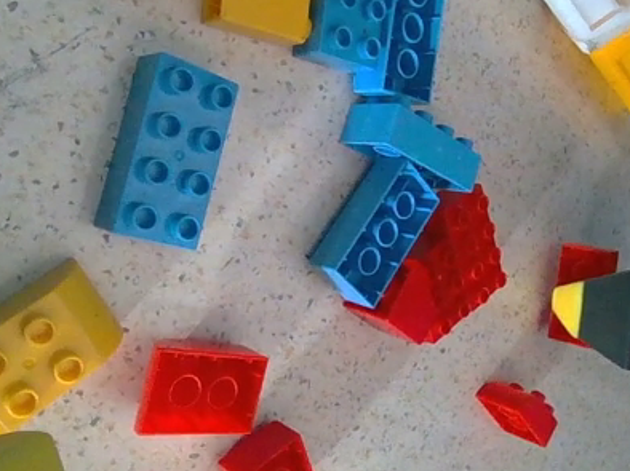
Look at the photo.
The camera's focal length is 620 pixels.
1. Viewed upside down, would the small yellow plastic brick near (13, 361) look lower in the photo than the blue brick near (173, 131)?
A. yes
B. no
B. no
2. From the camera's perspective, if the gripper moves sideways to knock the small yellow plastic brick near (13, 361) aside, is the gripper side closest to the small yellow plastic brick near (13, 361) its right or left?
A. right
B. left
B. left
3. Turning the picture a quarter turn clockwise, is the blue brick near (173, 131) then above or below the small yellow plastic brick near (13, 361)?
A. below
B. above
A. below
